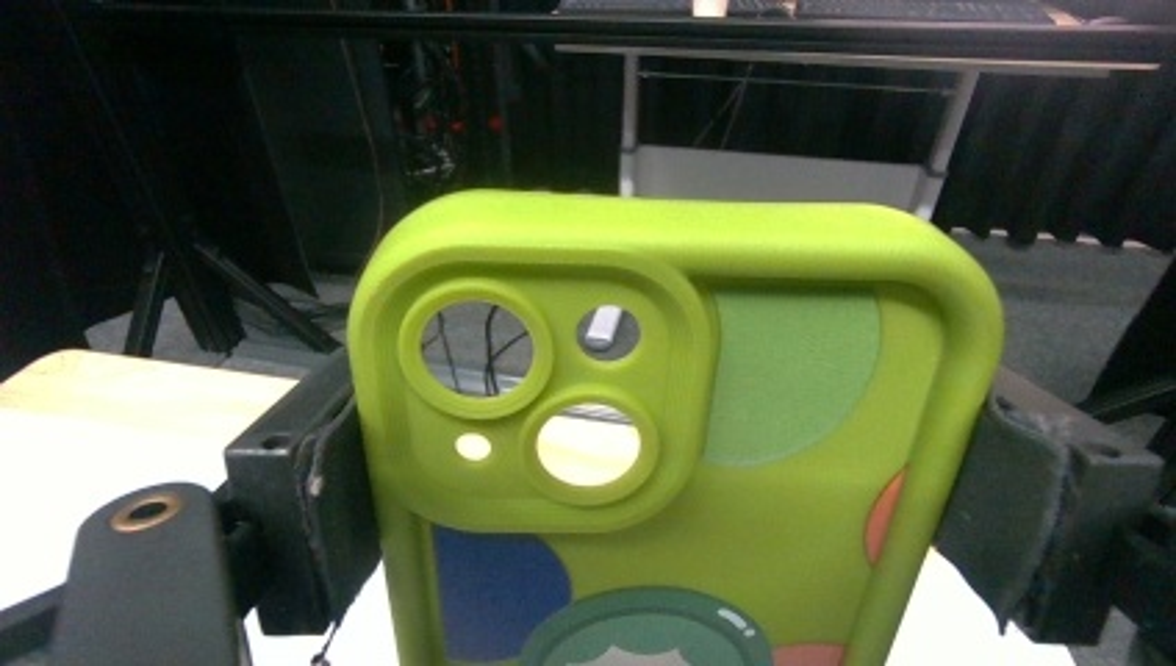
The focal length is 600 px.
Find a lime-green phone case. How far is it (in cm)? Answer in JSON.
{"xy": [667, 445], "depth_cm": 7.4}
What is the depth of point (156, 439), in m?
0.444
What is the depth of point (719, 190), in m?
1.621
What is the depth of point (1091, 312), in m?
1.681
